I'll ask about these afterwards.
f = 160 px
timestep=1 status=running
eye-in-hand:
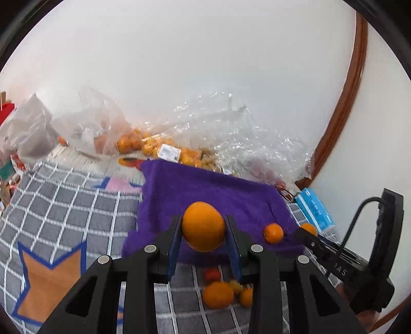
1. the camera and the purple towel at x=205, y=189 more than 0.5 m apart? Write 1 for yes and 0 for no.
0
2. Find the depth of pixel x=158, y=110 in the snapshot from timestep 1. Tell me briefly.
Around 0.408 m.
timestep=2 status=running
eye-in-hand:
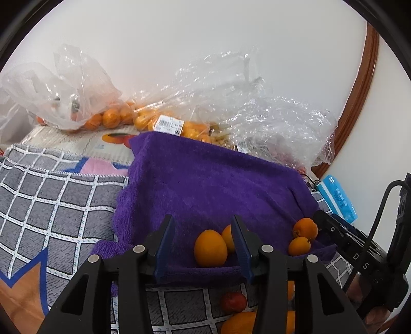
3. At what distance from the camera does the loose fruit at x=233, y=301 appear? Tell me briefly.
I'd say 0.107 m.
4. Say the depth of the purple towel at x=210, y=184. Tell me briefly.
0.237 m from the camera.
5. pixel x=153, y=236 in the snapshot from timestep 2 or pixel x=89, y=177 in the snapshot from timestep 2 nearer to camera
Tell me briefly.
Pixel x=153, y=236 in the snapshot from timestep 2 is nearer.
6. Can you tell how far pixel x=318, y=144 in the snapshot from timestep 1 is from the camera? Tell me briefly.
Roughly 0.592 m from the viewpoint.
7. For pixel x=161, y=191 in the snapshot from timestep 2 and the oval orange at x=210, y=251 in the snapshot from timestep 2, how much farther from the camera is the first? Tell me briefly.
0.060 m behind.
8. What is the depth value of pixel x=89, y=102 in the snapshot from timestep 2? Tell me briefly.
0.173 m.
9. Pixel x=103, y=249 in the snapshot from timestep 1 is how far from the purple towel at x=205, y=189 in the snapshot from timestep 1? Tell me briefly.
Roughly 0.246 m.
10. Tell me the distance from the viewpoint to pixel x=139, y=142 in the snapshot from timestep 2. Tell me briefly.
Looks like 0.222 m.
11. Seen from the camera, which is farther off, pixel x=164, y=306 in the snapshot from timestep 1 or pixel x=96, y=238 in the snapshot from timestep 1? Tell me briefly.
The farther one is pixel x=96, y=238 in the snapshot from timestep 1.
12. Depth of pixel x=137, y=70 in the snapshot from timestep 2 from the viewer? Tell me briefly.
About 0.280 m from the camera.
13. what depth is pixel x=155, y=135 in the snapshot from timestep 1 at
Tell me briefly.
The camera is 0.383 m from pixel x=155, y=135 in the snapshot from timestep 1.
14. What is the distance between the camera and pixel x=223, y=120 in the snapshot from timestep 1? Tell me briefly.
It's roughly 0.418 m from the lens.
